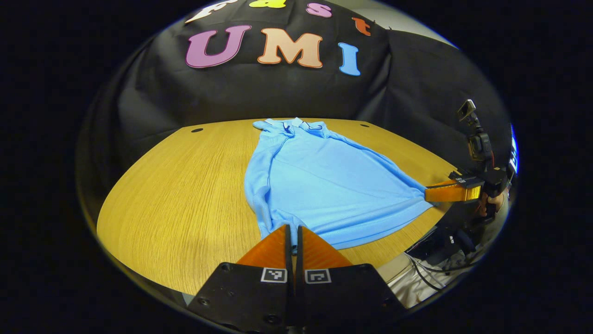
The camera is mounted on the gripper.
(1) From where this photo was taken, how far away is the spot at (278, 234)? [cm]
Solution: Approximately 12.2cm.
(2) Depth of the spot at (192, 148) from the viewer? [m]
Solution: Roughly 0.335m from the viewpoint.
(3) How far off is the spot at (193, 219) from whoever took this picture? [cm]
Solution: Estimated at 14.5cm.
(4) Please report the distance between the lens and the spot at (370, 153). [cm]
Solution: The spot at (370, 153) sits about 32.7cm away.
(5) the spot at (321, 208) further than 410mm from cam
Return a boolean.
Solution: false
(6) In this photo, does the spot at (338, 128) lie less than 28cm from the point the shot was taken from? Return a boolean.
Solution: false
